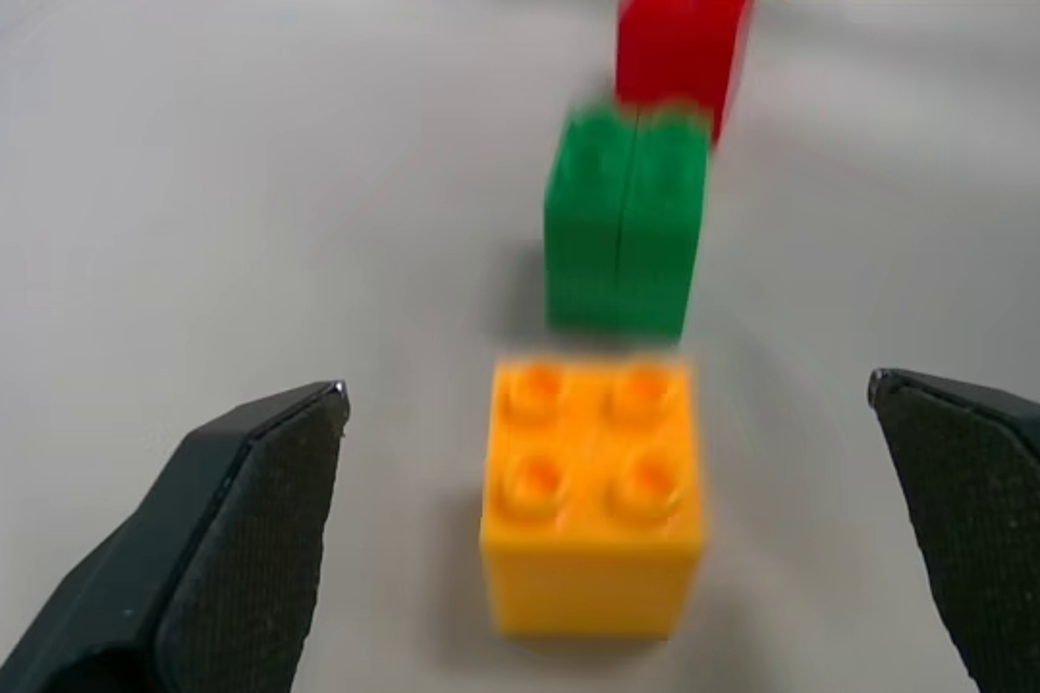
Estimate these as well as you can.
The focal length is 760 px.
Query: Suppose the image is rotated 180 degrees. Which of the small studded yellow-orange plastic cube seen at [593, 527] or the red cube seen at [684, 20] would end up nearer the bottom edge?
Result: the red cube
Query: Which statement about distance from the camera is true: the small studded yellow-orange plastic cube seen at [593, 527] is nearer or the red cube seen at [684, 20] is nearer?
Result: the small studded yellow-orange plastic cube is nearer
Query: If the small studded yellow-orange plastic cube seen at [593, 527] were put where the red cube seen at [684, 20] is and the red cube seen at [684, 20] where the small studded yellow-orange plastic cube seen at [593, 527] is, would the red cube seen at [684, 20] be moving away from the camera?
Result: no
